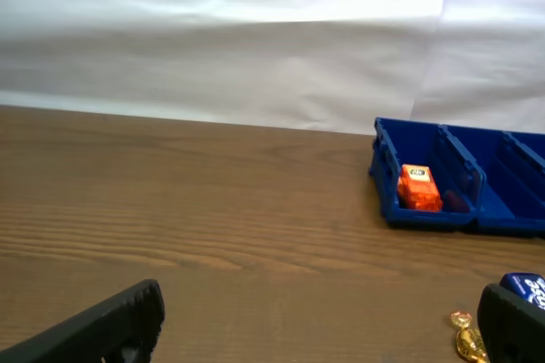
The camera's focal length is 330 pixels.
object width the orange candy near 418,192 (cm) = 4.7
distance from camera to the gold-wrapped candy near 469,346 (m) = 0.263
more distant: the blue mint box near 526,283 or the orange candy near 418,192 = orange candy
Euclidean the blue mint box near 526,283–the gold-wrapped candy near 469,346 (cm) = 9.1
